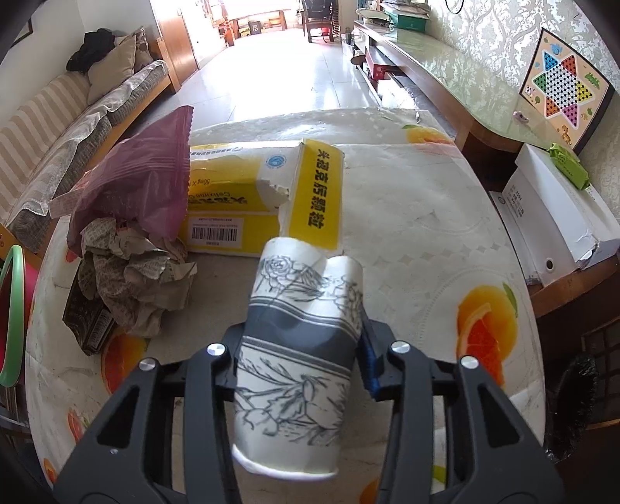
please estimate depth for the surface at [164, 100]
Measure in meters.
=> 1.493
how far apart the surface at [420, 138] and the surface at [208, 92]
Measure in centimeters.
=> 178.1
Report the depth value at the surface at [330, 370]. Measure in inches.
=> 2.7
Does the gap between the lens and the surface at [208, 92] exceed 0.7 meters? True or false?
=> True
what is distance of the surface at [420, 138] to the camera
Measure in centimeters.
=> 19.9
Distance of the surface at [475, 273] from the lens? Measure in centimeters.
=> 12.6
